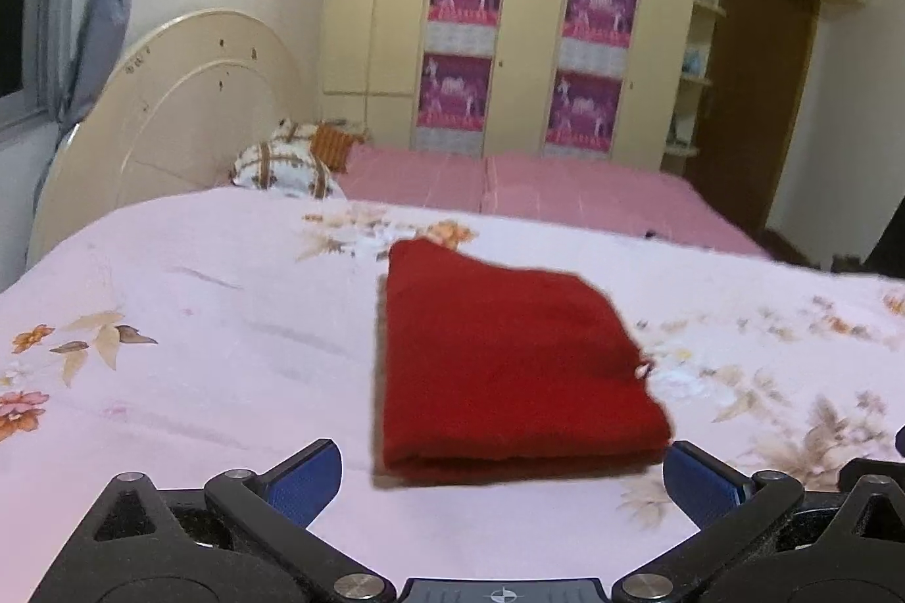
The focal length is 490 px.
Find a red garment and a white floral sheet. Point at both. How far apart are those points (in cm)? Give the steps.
Red garment: at (509, 369), depth ~ 37.1 cm
White floral sheet: at (198, 336), depth ~ 39.9 cm
Gap in the image plane ~ 29.1 cm
Depth gap = 39.9 - 37.1 = 2.8 cm
Distance = sqrt(gap in the image plane**2 + depth gap**2) = sqrt(29.1**2 + 2.8**2) = 29.2 cm
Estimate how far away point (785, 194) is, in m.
3.370
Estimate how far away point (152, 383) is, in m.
0.337
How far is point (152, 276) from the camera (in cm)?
46.5
